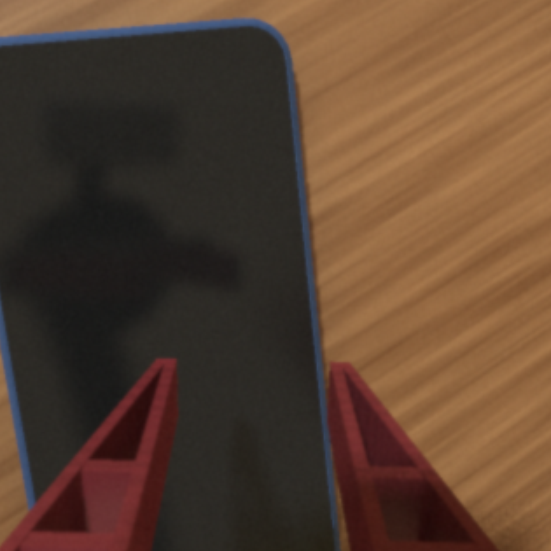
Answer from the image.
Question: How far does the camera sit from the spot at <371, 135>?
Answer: 13.7 centimetres

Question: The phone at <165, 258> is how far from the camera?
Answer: 12.2 centimetres

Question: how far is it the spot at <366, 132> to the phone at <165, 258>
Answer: 5.6 centimetres

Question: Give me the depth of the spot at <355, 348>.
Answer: 14.9 centimetres

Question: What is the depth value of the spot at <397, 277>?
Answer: 14.7 centimetres

